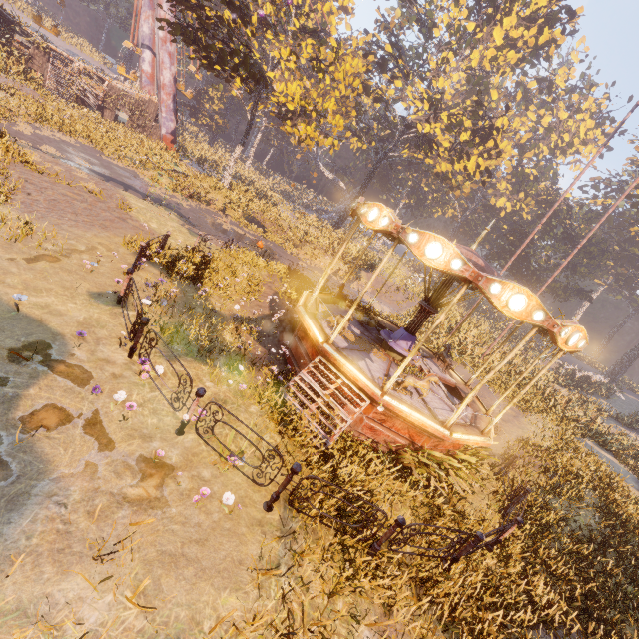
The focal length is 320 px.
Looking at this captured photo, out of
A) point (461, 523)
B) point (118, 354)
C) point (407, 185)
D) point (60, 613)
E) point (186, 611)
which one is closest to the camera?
point (60, 613)

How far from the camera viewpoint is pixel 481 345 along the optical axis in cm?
2194

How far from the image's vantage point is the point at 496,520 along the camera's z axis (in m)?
9.16

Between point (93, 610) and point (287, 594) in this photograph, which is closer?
point (93, 610)

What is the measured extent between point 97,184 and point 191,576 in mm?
15683

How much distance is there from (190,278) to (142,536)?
27.3 ft

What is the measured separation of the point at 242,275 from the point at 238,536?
9638 mm

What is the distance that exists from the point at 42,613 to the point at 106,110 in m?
37.5

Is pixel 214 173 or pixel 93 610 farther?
pixel 214 173

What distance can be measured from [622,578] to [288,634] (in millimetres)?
9827

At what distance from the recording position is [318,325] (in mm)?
9648

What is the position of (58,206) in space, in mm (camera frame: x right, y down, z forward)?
(-8427, -3658, 10312)

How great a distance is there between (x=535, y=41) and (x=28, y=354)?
46.2 m

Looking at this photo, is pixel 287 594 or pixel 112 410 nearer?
pixel 287 594

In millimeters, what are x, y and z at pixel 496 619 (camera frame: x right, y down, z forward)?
(3248, 5499, 5855)

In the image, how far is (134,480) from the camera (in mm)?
4590

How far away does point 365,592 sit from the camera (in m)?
4.91

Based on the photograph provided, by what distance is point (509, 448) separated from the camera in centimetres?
1219

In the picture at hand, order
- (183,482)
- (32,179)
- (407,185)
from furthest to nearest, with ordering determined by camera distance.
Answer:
1. (407,185)
2. (32,179)
3. (183,482)

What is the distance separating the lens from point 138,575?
3.72 m

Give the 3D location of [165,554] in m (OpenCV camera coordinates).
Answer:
(-1.95, 2.97, 4.03)

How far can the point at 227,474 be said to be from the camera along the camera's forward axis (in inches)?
215

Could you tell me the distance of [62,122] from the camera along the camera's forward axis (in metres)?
20.6
